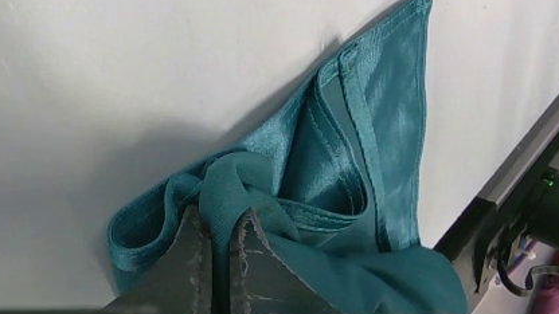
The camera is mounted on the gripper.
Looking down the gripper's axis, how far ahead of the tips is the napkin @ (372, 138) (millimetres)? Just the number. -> 53
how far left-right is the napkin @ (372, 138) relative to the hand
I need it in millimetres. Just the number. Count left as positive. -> -59
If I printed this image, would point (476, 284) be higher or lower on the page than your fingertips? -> lower
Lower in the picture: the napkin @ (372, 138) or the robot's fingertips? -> the robot's fingertips
